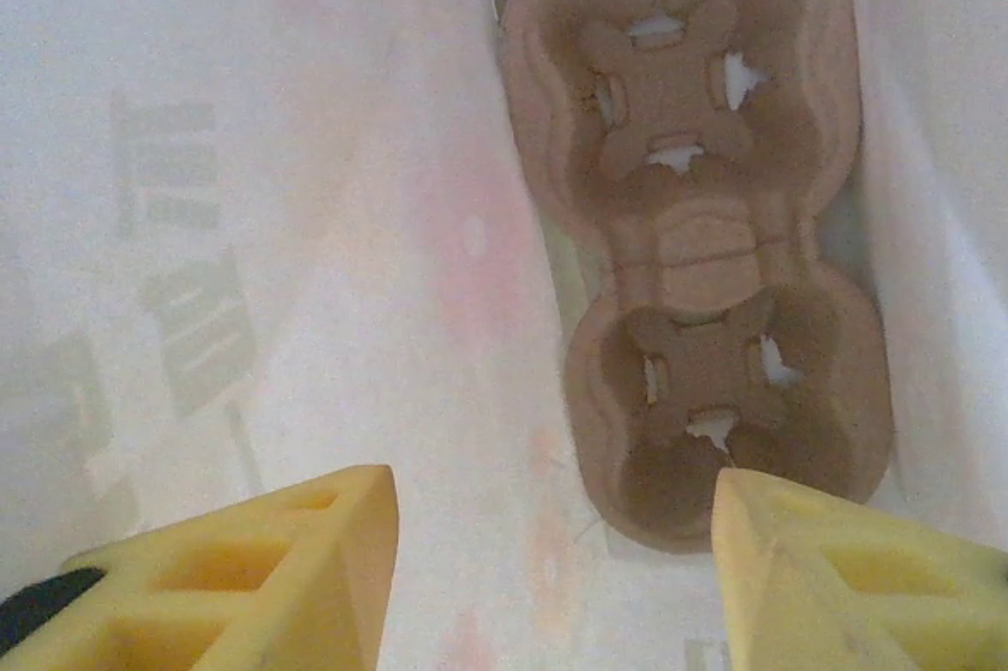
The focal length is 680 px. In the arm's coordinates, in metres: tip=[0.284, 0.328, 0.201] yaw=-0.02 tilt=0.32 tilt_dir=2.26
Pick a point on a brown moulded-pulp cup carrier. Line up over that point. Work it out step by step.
Brown moulded-pulp cup carrier: pixel (704, 294)
Spot straight below the gripper: (639, 272)
Error right in the image: about 0.022 m
Error up in the image: about -0.006 m
Image right, in the arm's axes = (cos(yaw), sin(yaw)) = (cos(-0.02), sin(-0.02)) = (1.000, -0.020)
Image up, in the arm's axes = (-sin(yaw), cos(yaw)) = (0.020, 1.000)
Move = error right * image right + error up * image up = 0.022 * (1.000, -0.020) + (-0.006) * (0.020, 1.000) = (0.022, -0.006) m
New position = tip + move = (0.284, 0.328) + (0.022, -0.006) = (0.306, 0.322) m
Distance to move = sqrt(0.022^2 + (-0.006)^2) = 0.023 m
Already lined up (within 0.02 m)? 0.023 >= 0.02, so no
